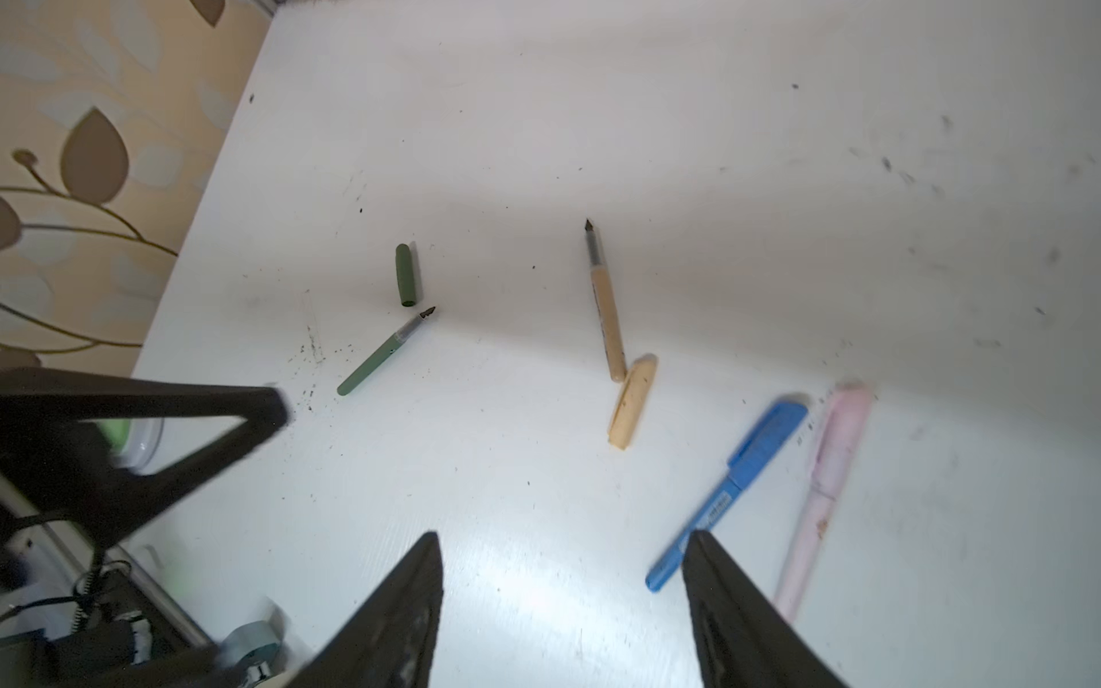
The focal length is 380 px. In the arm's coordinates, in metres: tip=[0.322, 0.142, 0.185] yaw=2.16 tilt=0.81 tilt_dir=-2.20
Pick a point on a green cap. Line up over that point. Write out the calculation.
Green cap: pixel (405, 274)
Where the gripper would land: (651, 490)
Error right in the image: about -0.212 m
Error up in the image: about 0.172 m
Image right, in the arm's axes = (cos(yaw), sin(yaw)) = (cos(2.16), sin(2.16)) = (-0.556, 0.831)
Image up, in the arm's axes = (-sin(yaw), cos(yaw)) = (-0.831, -0.556)
Move = error right * image right + error up * image up = -0.212 * (-0.556, 0.831) + 0.172 * (-0.831, -0.556) = (-0.025, -0.272) m
New position = tip + move = (0.322, 0.142) + (-0.025, -0.272) = (0.297, -0.130) m
Length of the move = sqrt((-0.025)^2 + (-0.272)^2) = 0.273 m
Lined up before moving (within 0.02 m)? 0.273 >= 0.02, so no
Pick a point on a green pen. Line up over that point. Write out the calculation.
Green pen: pixel (381, 358)
Where the gripper would land: (651, 490)
Error right in the image: about -0.235 m
Error up in the image: about 0.100 m
Image right, in the arm's axes = (cos(yaw), sin(yaw)) = (cos(2.16), sin(2.16)) = (-0.556, 0.831)
Image up, in the arm's axes = (-sin(yaw), cos(yaw)) = (-0.831, -0.556)
Move = error right * image right + error up * image up = -0.235 * (-0.556, 0.831) + 0.100 * (-0.831, -0.556) = (0.048, -0.251) m
New position = tip + move = (0.322, 0.142) + (0.048, -0.251) = (0.370, -0.109) m
Length of the move = sqrt(0.048^2 + (-0.251)^2) = 0.256 m
Lined up before moving (within 0.02 m)? 0.256 >= 0.02, so no
